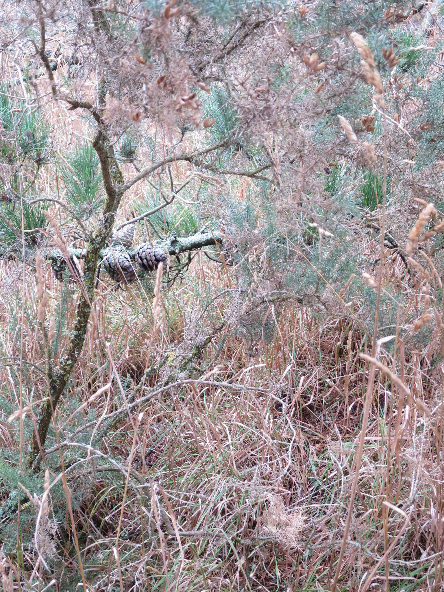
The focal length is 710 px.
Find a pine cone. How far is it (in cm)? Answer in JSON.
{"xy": [119, 264], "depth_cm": 139.6}
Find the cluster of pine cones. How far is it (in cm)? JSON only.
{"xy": [120, 258], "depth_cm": 144.6}
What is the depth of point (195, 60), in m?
1.005
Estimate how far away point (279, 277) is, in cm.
123.1
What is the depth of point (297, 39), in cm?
93.9
